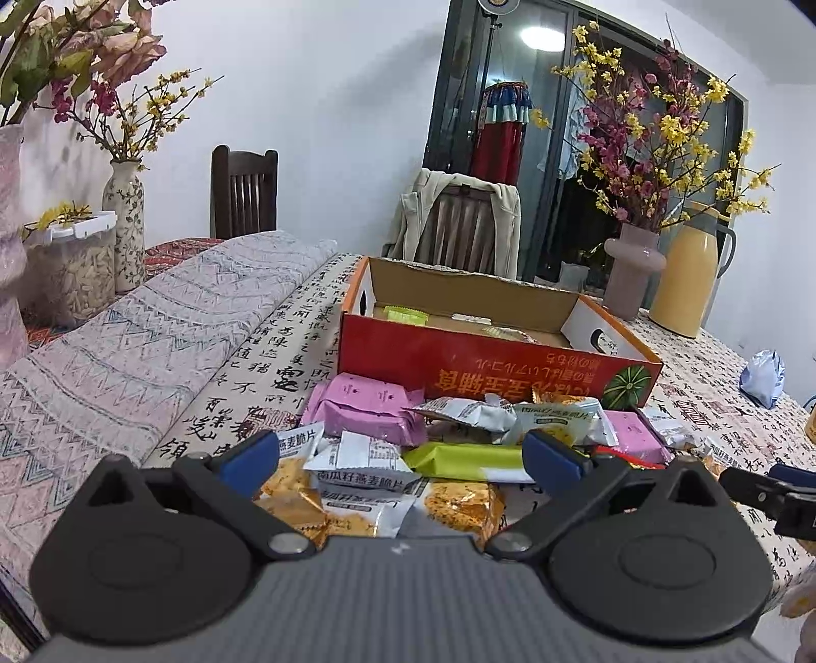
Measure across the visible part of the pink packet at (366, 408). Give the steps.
True size ≈ 9.0 cm
Opposite edges: (309, 399), (422, 417)
Size in pixels = sqrt((422 - 309)^2 + (417 - 399)^2) = 114 px
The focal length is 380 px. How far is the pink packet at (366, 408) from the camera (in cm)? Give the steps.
Distance from the camera = focal length * true size / size in pixels = 380 * 9.0 / 114 = 30.0 cm
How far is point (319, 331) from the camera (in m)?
0.45
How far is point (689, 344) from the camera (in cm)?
67.4
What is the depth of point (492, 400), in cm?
32.9
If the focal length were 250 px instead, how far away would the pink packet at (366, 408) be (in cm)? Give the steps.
Distance from the camera = focal length * true size / size in pixels = 250 * 9.0 / 114 = 19.7 cm
